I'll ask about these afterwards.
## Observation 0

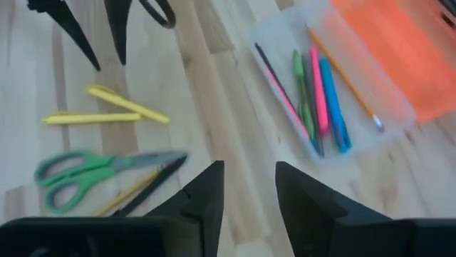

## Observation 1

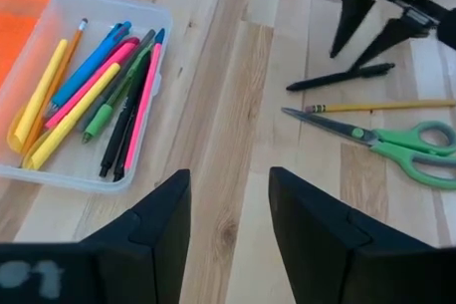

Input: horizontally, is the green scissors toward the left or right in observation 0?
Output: left
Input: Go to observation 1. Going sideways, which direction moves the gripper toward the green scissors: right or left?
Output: right
